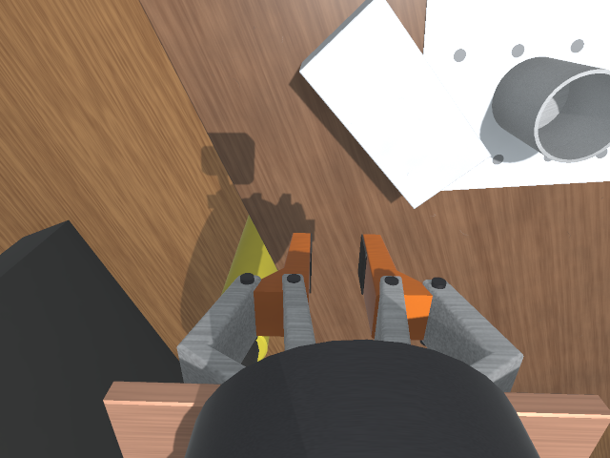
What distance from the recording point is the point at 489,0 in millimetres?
343

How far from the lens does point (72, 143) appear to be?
3.590ft

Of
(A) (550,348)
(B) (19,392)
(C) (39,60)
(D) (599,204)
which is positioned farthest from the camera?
(C) (39,60)

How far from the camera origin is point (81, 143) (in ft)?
3.587

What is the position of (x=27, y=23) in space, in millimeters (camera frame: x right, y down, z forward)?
(-692, -511, 942)

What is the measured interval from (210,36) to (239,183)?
0.154 meters

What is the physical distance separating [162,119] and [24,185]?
20.17 inches

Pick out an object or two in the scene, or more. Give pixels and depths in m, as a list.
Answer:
- mug (566,114): 0.375 m
- box (394,103): 0.325 m

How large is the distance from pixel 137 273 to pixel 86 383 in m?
0.372

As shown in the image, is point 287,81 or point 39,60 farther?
point 39,60

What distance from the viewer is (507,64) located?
0.369m

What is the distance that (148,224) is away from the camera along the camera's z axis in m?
1.223

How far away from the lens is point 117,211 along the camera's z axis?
1.202 meters

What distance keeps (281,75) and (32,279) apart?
3.347 feet

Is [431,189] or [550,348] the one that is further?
[550,348]

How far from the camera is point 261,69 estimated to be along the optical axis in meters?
0.380

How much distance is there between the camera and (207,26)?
36.2 centimetres

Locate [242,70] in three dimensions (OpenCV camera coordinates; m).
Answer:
(-0.063, -0.160, 0.381)
